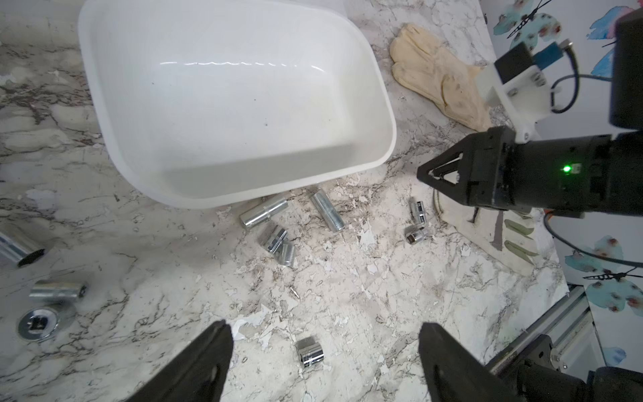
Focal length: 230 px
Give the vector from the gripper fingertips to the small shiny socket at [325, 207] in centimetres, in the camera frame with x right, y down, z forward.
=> (0.1, -4.8, 15.8)
